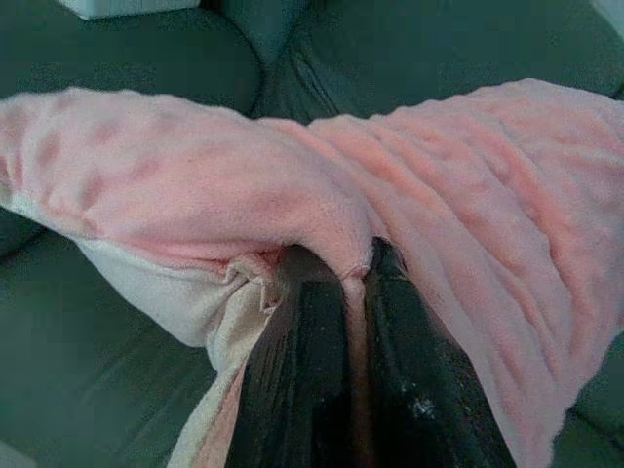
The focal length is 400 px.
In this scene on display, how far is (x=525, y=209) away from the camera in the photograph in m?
0.17

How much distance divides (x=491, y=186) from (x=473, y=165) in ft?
0.04

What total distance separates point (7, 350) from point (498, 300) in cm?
43.8

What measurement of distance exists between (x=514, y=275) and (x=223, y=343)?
0.10m

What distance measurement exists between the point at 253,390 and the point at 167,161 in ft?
0.25

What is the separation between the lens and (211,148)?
4.41 inches

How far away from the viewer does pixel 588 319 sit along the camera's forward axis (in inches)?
6.15

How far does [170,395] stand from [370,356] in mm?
406

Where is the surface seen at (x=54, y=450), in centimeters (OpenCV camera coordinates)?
(-24.8, 20.4, 37.4)

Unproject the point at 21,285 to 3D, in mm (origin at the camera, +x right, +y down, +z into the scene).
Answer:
(-293, 50, 391)

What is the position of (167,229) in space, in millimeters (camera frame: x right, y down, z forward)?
(-41, -1, 109)

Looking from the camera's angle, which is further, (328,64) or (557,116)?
(328,64)

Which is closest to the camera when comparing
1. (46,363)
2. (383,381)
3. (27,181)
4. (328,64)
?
(383,381)

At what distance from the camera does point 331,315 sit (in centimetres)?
7.0

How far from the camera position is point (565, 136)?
7.74 inches

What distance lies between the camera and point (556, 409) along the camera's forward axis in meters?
0.14

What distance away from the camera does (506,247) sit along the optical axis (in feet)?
0.49

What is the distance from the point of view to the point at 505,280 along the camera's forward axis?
0.460 feet

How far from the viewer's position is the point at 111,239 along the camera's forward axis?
11.8 centimetres

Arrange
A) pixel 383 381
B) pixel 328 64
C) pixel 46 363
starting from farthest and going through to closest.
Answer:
pixel 328 64 > pixel 46 363 > pixel 383 381

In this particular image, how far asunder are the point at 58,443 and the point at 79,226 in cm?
36.3

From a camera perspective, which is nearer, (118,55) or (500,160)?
(500,160)

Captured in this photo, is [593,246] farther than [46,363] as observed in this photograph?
No
